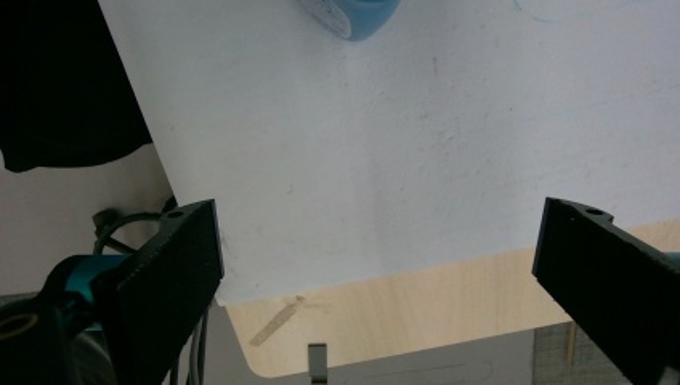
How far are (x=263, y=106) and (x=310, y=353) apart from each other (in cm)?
27.0

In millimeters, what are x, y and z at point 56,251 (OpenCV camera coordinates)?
(-840, 176, 1028)

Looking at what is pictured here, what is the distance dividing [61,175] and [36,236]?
222 mm

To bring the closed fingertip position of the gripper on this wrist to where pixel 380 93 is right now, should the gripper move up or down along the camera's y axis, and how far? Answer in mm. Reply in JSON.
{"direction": "up", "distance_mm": 85}

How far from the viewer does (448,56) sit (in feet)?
0.90

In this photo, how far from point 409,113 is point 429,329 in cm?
24.2

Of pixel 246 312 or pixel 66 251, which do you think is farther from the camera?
pixel 66 251

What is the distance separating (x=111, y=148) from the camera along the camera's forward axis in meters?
0.40

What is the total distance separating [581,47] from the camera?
274mm

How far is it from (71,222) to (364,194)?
1055 mm

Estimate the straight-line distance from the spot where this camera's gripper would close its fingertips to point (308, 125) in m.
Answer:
0.19

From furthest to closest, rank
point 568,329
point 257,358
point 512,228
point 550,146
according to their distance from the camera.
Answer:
point 568,329, point 257,358, point 512,228, point 550,146

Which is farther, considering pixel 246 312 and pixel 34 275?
pixel 34 275

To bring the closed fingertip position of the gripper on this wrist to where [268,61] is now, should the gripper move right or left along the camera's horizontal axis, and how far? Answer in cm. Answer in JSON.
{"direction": "left", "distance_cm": 6.4}

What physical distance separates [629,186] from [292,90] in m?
0.31

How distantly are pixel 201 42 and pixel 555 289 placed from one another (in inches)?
10.80

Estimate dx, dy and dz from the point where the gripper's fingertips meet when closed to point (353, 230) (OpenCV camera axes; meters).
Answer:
(0.004, 0.029, 0.207)

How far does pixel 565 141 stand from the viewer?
0.30 m

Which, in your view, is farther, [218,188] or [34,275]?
[34,275]

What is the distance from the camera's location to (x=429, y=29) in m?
0.27

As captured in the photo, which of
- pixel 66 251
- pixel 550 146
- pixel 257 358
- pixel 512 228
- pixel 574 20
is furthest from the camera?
pixel 66 251

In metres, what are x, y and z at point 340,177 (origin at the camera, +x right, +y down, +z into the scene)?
(0.001, -0.013, 0.302)

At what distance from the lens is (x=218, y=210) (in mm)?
309

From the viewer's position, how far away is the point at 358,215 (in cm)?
31.5

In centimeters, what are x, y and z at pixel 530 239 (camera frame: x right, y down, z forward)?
(18.1, 4.6, 33.0)

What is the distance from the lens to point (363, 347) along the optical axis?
390mm

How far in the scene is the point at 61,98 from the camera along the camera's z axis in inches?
13.13
